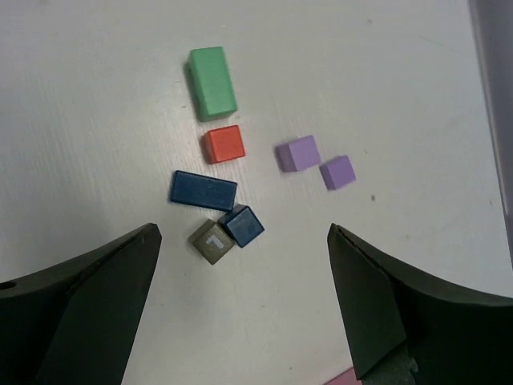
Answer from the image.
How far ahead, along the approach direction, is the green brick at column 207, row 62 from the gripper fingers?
Measured along the approach axis, the fingertips are short of the green brick at column 207, row 62 by 18.5 cm.
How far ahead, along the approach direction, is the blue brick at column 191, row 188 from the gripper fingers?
Measured along the approach axis, the fingertips are short of the blue brick at column 191, row 188 by 10.8 cm.
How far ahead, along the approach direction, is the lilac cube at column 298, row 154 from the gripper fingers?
Measured along the approach axis, the fingertips are short of the lilac cube at column 298, row 154 by 14.7 cm.
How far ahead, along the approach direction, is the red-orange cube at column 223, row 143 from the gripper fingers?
Measured along the approach axis, the fingertips are short of the red-orange cube at column 223, row 143 by 13.5 cm.
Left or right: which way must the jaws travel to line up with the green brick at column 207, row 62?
The green brick at column 207, row 62 is positioned to the gripper's left.
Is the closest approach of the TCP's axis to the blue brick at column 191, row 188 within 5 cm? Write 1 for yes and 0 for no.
0
